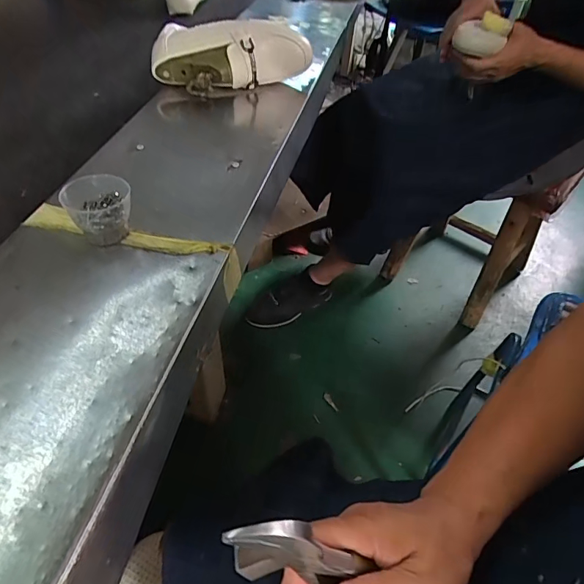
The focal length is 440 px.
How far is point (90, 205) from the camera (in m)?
0.42
